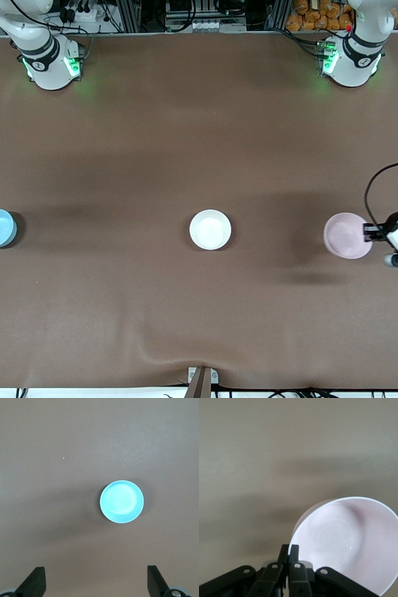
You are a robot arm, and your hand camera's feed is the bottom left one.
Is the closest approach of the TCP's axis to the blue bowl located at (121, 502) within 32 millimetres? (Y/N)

N

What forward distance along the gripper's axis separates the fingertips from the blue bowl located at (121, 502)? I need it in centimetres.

Roughly 35.8 centimetres.

